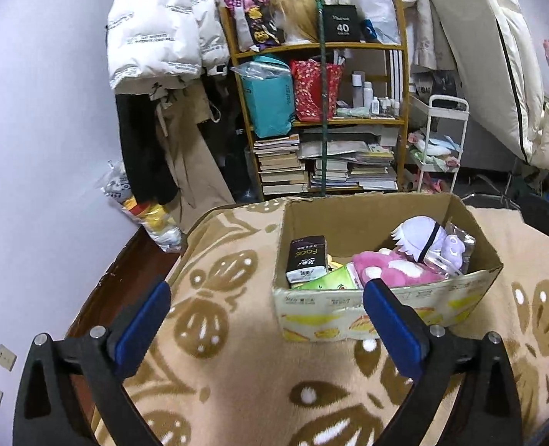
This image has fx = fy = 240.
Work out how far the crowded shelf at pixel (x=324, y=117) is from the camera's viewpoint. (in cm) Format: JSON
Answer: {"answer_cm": 79.4}
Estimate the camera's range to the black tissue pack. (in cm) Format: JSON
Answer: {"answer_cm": 27.2}
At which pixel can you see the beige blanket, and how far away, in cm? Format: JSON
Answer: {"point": [232, 378], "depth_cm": 23.7}
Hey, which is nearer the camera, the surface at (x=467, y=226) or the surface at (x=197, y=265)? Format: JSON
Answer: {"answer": "surface at (x=467, y=226)"}
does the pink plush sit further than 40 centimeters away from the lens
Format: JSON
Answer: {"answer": false}
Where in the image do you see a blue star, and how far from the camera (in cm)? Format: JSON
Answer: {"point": null, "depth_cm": null}
